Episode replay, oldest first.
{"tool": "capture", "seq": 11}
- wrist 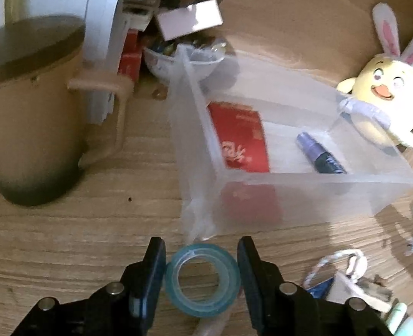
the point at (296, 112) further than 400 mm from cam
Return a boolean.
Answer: false
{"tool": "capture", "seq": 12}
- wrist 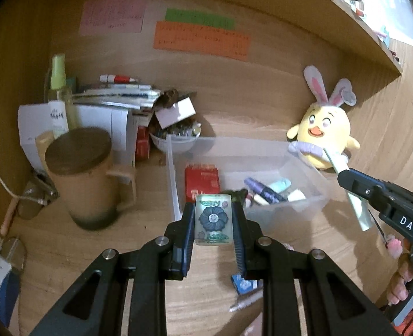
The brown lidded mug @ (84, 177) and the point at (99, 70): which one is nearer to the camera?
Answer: the brown lidded mug @ (84, 177)
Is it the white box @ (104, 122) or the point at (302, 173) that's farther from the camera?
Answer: the point at (302, 173)
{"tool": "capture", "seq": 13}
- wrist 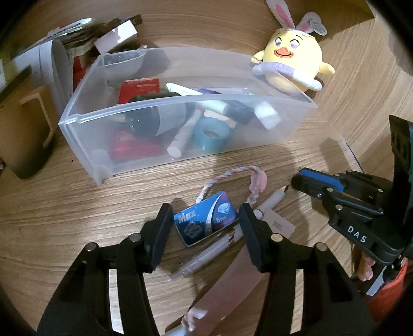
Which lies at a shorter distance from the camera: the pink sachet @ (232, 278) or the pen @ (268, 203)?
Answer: the pink sachet
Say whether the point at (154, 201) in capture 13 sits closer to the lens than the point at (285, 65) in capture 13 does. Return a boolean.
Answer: true
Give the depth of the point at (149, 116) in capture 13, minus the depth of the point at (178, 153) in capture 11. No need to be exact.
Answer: -102 mm
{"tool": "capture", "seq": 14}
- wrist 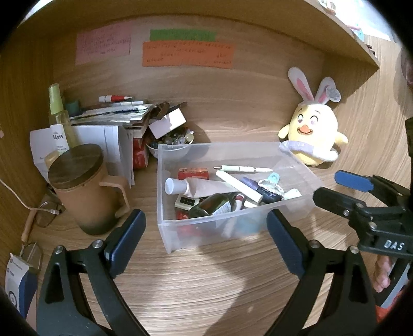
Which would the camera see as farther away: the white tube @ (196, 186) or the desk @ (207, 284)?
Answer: the white tube
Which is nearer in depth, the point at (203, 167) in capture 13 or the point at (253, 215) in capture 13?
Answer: the point at (253, 215) in capture 13
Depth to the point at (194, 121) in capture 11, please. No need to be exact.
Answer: 147 mm
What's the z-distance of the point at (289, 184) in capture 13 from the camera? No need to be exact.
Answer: 168 mm
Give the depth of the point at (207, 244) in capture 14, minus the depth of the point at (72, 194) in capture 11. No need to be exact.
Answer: 47 mm
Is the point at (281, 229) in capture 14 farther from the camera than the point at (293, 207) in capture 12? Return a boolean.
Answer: false
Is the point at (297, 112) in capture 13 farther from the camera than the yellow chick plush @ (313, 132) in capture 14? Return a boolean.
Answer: false
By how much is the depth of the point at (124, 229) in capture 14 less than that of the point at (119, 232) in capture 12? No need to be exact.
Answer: 132 mm
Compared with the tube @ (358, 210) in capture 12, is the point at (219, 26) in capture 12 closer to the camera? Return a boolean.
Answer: false
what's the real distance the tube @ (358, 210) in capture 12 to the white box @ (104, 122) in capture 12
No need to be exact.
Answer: 331 mm
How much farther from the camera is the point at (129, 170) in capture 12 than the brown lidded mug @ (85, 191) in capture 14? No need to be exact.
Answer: 42 mm
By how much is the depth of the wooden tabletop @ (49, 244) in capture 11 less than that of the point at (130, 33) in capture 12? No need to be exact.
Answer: 130 mm
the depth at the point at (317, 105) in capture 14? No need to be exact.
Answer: 323 mm
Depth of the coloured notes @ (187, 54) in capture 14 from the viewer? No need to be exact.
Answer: 290 mm
